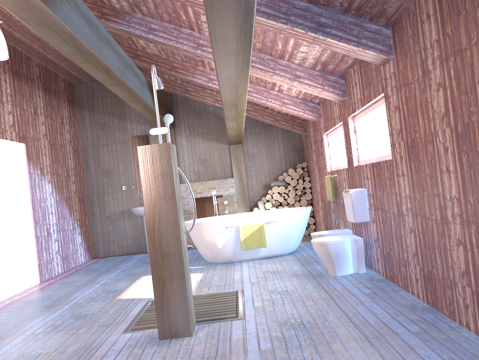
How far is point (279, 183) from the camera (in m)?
8.192
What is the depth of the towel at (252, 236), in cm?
587.1
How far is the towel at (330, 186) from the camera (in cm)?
600.7
